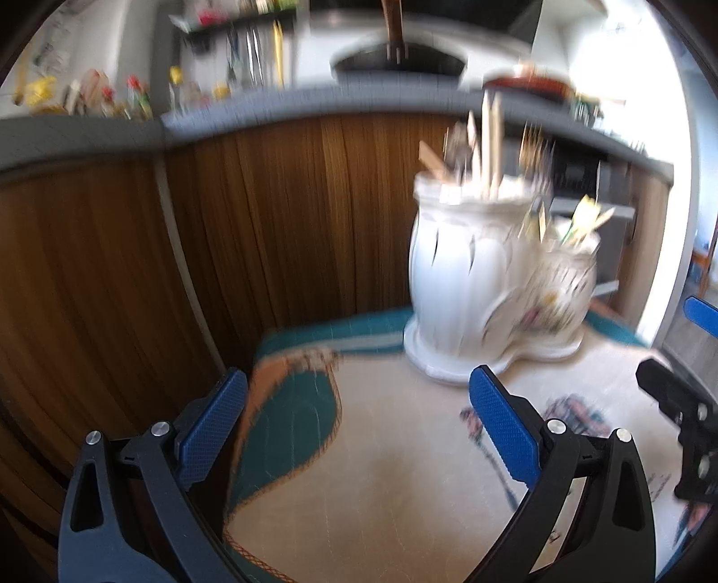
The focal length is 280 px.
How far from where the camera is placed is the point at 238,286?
1.389 ft

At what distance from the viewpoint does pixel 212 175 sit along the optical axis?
1.114 feet

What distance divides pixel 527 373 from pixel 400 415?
0.399 ft

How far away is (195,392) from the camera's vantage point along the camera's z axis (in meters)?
0.370

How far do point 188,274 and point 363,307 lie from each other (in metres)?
0.305

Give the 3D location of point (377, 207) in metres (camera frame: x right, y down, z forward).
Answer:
(0.032, -0.130, 0.398)

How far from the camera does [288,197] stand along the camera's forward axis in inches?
14.73

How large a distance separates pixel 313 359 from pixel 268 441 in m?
0.089

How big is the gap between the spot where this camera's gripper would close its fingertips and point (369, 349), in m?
0.126

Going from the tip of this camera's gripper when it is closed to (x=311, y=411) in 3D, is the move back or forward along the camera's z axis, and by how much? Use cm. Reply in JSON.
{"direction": "forward", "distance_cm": 6.4}

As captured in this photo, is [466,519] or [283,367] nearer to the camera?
[466,519]

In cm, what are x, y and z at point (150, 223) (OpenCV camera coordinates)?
(-28.7, -9.9, 29.9)

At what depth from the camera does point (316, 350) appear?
0.254 metres

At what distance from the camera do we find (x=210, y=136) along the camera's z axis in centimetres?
30.2

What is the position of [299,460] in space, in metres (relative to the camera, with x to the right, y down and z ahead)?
(-0.037, 0.110, 0.156)

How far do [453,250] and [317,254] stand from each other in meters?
0.290

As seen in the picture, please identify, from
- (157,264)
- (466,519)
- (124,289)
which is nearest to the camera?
(466,519)

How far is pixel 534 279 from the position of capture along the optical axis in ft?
0.539

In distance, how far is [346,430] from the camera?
179mm

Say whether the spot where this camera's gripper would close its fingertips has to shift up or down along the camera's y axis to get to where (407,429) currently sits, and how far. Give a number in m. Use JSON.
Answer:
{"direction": "down", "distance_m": 0.061}

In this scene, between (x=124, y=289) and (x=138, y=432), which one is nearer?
(x=138, y=432)

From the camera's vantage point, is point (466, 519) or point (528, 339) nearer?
point (466, 519)

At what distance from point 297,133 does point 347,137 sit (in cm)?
7.0

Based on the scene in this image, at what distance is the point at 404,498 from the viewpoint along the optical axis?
0.130 m

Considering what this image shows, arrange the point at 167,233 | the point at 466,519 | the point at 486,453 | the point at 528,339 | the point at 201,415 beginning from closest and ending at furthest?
1. the point at 201,415
2. the point at 466,519
3. the point at 486,453
4. the point at 528,339
5. the point at 167,233

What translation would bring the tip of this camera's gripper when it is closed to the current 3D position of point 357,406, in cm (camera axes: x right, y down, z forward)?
(0.2, 5.0, 6.6)

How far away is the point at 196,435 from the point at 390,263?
1.323ft
